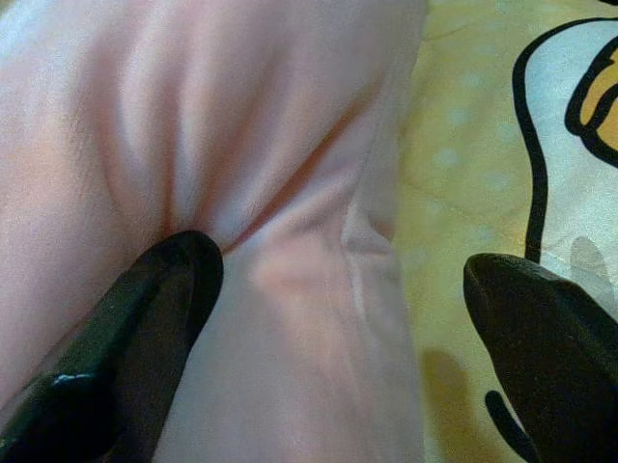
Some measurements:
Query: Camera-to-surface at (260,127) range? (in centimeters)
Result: 10.0 cm
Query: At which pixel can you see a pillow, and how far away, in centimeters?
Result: (241,144), 10.0 cm
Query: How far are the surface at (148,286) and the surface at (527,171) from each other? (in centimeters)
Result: 15.4 cm
